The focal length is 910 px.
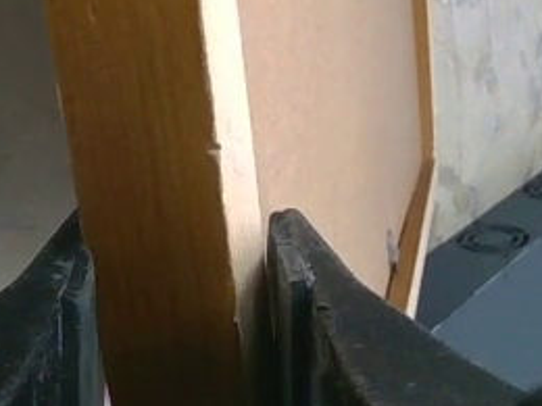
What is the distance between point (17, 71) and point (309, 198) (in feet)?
0.403

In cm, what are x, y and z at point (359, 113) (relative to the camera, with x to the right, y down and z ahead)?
(2.6, -2.7, 27.5)

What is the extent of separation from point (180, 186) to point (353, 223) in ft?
0.508

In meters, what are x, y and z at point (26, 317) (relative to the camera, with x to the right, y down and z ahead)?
(-0.026, 0.012, 0.095)

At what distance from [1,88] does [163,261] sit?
18.4 centimetres

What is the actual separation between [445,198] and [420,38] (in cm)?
10.7

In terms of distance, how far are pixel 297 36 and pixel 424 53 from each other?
230 millimetres

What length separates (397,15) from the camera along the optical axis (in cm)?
36.8

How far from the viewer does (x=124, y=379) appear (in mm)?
120

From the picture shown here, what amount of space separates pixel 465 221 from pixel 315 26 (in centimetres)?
30.8

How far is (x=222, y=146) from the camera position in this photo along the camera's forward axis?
0.107 m

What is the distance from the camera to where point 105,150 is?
0.362 ft

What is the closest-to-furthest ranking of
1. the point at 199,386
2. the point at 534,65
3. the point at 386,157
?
the point at 199,386
the point at 386,157
the point at 534,65

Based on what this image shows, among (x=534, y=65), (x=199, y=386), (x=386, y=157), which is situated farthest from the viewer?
(x=534, y=65)

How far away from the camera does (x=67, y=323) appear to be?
94 mm

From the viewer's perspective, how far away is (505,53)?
529 millimetres

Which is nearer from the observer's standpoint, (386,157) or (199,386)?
(199,386)

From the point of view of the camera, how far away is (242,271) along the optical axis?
116 mm

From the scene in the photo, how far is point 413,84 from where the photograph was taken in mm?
409

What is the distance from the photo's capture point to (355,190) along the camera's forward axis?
264 mm

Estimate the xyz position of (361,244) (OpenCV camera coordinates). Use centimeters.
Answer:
(2.6, 1.2, 26.9)
